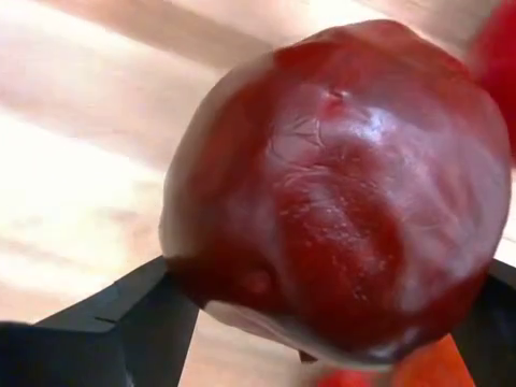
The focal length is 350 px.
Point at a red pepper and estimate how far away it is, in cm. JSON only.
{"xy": [338, 195], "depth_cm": 6.3}
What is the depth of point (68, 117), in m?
0.131
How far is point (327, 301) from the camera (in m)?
0.062
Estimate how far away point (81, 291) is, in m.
0.137
